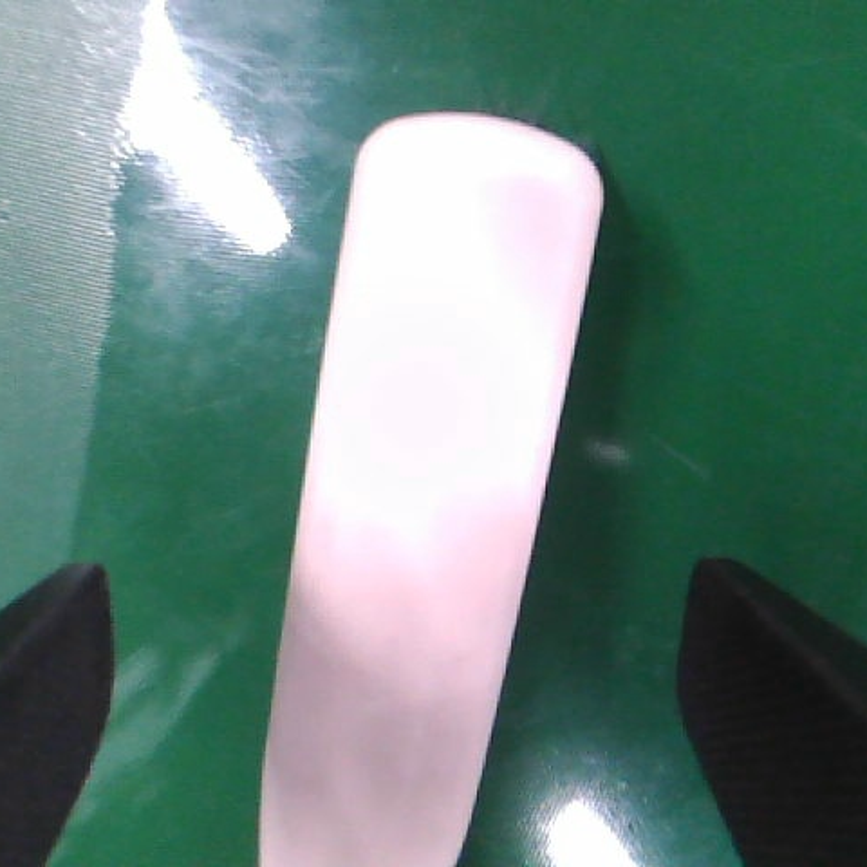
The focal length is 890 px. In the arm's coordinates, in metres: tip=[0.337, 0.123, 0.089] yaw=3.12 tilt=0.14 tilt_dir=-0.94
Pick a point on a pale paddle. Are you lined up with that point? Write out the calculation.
Pale paddle: pixel (436, 454)
Where the gripper would land: (410, 553)
Gap right in the image ≈ 0.004 m
Gap up in the image ≈ 0.016 m
Image right, in the arm's axes = (cos(yaw), sin(yaw)) = (cos(3.12), sin(3.12)) = (-1.000, 0.022)
Image up, in the arm's axes = (-sin(yaw), cos(yaw)) = (-0.022, -1.000)
Move = gap right × image right + gap up × image up = 0.004 × (-1.000, 0.022) + 0.016 × (-0.022, -1.000) = (-0.004, -0.016) m
Target = tip + move = (0.337, 0.123) + (-0.004, -0.016) = (0.333, 0.107) m
Distance to move = √((-0.004)² + (-0.016)²) = 0.016 m
Lined up (within 0.02 m)? 0.016 < 0.02, so yes
